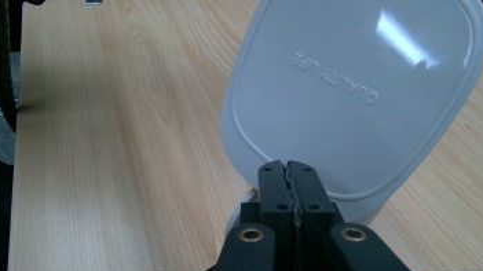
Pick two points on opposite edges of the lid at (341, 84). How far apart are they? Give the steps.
Real span ~ 9.3 cm
Edges: (241, 48), (451, 124)
Span in pixels = sqrt((451 - 241)**2 + (124 - 48)**2) = 223 px
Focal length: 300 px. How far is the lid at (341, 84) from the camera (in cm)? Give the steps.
Distance = focal length * real span / span in pixels = 300 * 9.3 / 223 = 12.5 cm
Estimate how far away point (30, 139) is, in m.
0.258
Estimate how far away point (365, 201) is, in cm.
12.2
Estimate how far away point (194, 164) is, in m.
0.257
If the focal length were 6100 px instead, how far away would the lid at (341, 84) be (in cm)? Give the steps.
Distance = focal length * real span / span in pixels = 6100 * 9.3 / 223 = 254.4 cm
